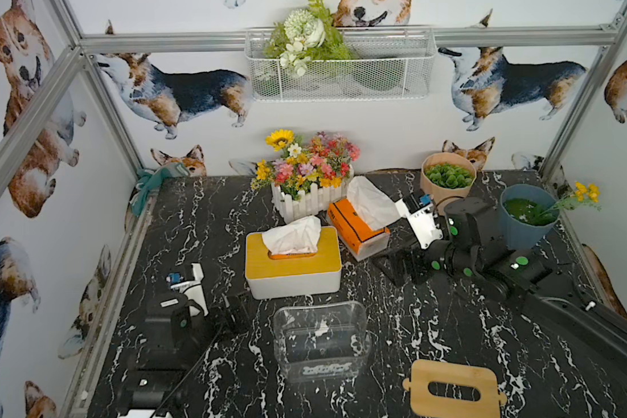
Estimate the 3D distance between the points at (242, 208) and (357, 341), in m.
0.485
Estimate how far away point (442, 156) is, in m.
1.130
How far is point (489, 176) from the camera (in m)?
1.245
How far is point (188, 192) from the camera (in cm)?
121.0
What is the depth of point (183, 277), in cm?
69.7
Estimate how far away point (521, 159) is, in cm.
126.1
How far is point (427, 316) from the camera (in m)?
0.958
